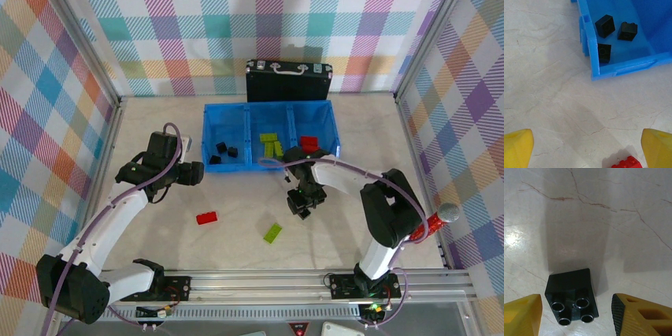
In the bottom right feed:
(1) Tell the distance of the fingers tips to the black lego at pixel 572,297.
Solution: 0.7 centimetres away.
